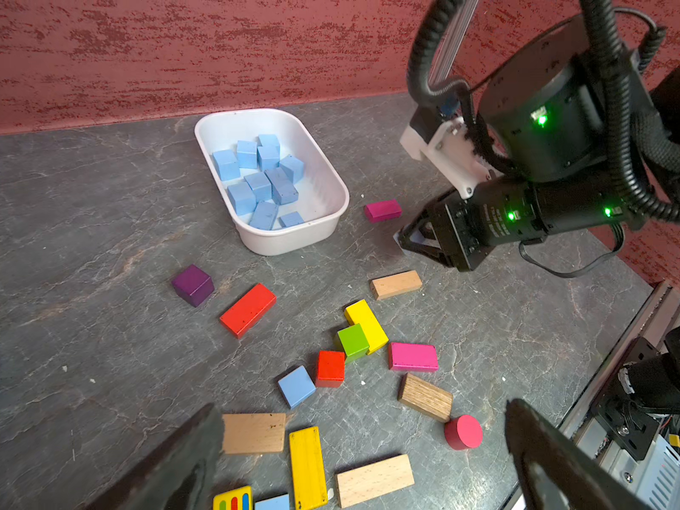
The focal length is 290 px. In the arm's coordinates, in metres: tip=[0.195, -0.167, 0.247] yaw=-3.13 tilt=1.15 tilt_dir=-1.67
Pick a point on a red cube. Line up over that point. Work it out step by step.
Red cube: at (331, 360)
Where the gripper would land: (306, 465)
Error right in the picture ≈ 0.016 m
Error up in the picture ≈ 0.088 m
Picture right, in the arm's axes = (cos(yaw), sin(yaw)) = (cos(-3.13), sin(-3.13)) = (-1.000, -0.012)
Picture up, in the arm's axes = (-sin(yaw), cos(yaw)) = (0.012, -1.000)
Move = error right × picture right + error up × picture up = 0.016 × (-1.000, -0.012) + 0.088 × (0.012, -1.000) = (-0.015, -0.088) m
Target = tip + move = (0.195, -0.167) + (-0.015, -0.088) = (0.180, -0.255) m
Length of the move = √((-0.015)² + (-0.088)²) = 0.089 m
Lined up before moving (within 0.02 m)? 0.089 ≥ 0.02, so no
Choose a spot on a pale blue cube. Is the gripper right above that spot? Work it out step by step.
Pale blue cube: at (241, 195)
Where the gripper would land: (306, 465)
Error right in the picture ≈ -0.130 m
Error up in the picture ≈ 0.294 m
Picture right, in the arm's axes = (cos(yaw), sin(yaw)) = (cos(-3.13), sin(-3.13)) = (-1.000, -0.012)
Picture up, in the arm's axes = (-sin(yaw), cos(yaw)) = (0.012, -1.000)
Move = error right × picture right + error up × picture up = -0.130 × (-1.000, -0.012) + 0.294 × (0.012, -1.000) = (0.134, -0.292) m
Target = tip + move = (0.195, -0.167) + (0.134, -0.292) = (0.329, -0.459) m
Length of the move = √(0.134² + (-0.292)²) = 0.321 m
Lined up (within 0.02 m)? 0.321 ≥ 0.02, so no
